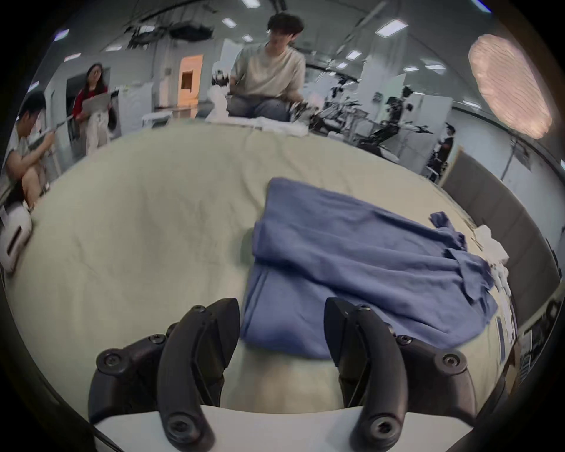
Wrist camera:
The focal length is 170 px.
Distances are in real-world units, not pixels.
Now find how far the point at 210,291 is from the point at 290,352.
about 8.9 cm
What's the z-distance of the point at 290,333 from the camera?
about 12.2 cm
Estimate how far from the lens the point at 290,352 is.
about 11.1 cm
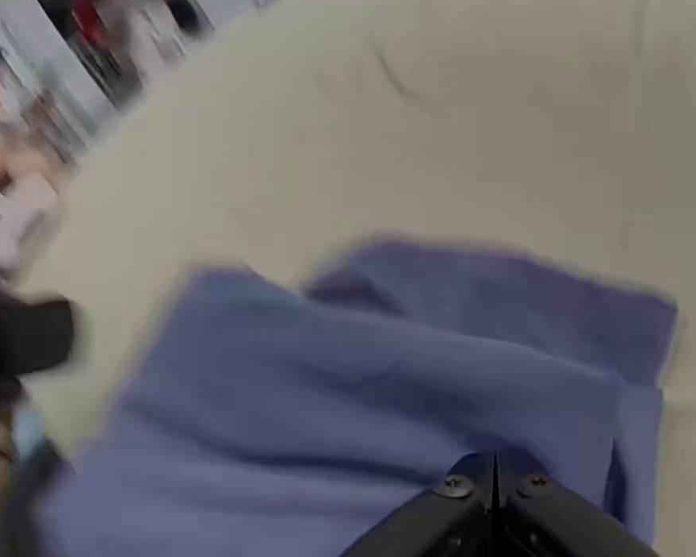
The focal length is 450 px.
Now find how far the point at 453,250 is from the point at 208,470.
about 14.4 cm
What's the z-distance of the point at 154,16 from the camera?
about 176.4 cm
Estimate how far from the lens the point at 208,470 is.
about 17.8 cm
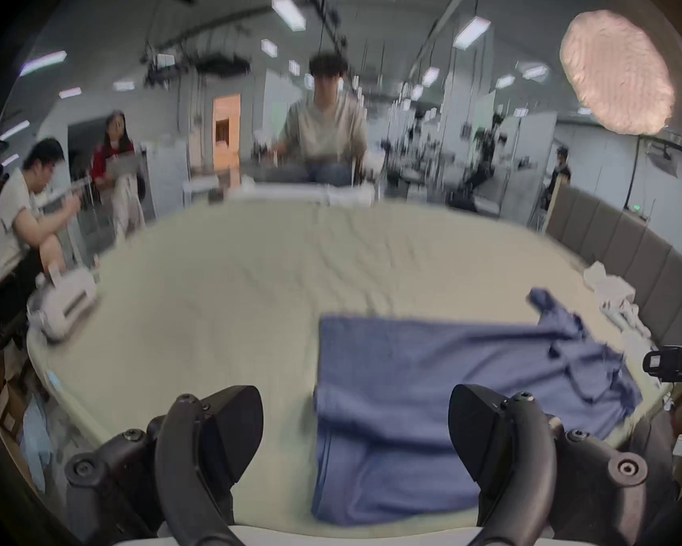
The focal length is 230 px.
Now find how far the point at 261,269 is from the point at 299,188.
about 70.5 cm
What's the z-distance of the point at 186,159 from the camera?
about 195.3 cm
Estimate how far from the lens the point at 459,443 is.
about 7.4 cm
